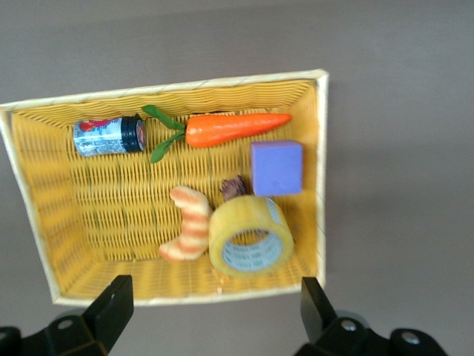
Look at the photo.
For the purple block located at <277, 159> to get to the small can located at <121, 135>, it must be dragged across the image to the left.
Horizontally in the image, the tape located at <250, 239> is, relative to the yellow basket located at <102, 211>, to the right.
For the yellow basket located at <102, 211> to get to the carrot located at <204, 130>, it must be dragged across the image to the right.
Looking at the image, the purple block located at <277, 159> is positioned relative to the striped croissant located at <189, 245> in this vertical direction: up.
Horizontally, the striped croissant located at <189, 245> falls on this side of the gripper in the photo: left
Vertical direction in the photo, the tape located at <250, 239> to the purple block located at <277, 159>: up.
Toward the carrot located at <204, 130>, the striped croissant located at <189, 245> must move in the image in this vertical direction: up.
